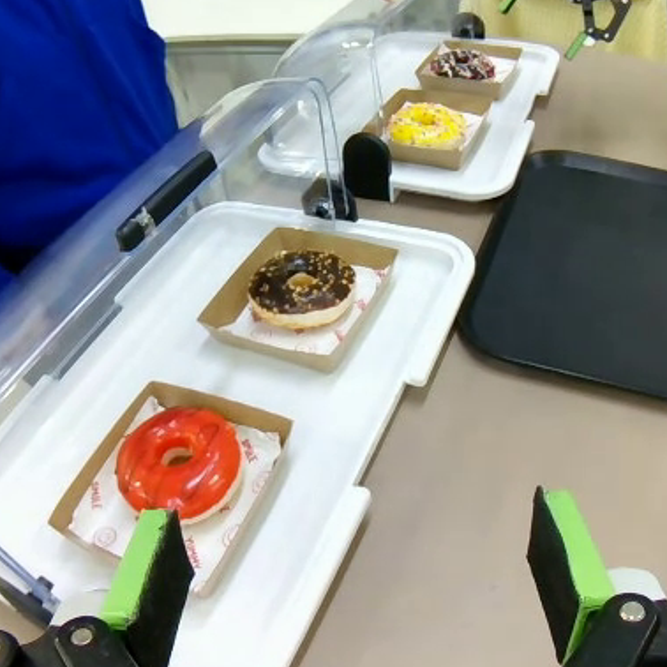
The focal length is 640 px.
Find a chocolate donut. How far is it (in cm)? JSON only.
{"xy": [299, 290], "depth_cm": 55.8}
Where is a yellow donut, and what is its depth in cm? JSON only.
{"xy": [424, 126], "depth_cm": 73.5}
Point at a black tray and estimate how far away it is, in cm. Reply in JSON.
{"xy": [613, 281], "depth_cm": 55.4}
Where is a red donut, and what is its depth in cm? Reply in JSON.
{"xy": [180, 461], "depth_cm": 44.1}
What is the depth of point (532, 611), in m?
0.36
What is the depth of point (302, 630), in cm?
35.4
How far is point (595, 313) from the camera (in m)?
0.53
